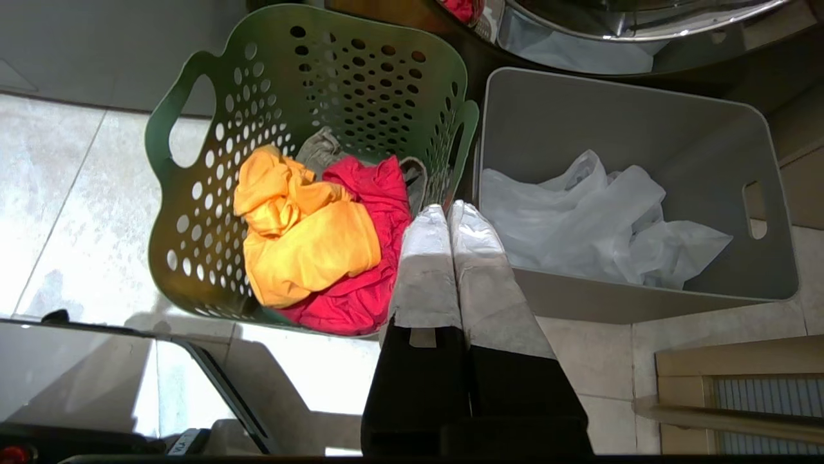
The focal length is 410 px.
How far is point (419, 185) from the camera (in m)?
0.638
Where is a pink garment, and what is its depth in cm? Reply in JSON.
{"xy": [344, 310], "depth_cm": 57.6}
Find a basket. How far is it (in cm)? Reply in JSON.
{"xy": [316, 68], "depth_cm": 58.1}
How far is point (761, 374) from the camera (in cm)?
50.5
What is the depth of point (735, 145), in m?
0.547
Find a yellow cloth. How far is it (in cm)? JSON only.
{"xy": [310, 243], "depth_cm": 53.9}
